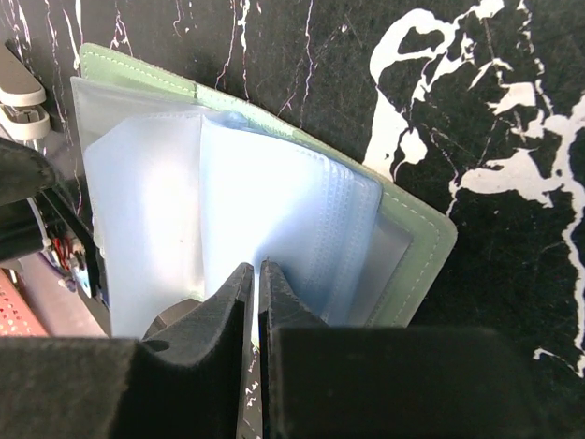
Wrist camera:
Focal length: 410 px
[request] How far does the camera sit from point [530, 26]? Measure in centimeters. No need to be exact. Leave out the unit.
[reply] 8
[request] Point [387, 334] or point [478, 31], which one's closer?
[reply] point [387, 334]
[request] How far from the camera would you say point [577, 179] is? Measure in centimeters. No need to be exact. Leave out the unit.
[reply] 8
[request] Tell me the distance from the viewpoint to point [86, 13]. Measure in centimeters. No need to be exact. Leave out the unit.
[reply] 21
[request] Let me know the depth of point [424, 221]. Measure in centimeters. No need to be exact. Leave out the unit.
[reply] 11
